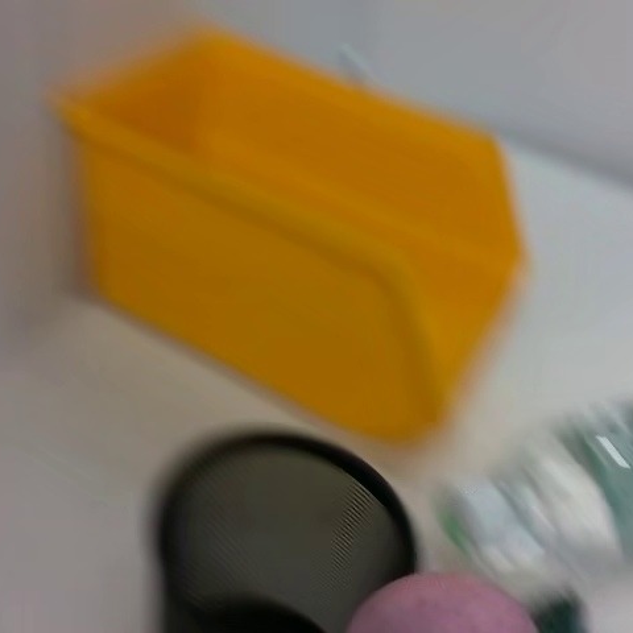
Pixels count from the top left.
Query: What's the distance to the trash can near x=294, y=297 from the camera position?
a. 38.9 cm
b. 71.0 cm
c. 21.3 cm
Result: a.
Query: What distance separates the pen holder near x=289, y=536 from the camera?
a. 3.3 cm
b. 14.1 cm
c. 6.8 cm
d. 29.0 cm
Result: d.
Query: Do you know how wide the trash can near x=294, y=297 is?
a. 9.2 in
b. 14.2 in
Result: a.
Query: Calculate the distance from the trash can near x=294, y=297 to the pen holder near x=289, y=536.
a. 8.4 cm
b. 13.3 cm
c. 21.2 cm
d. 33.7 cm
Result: b.
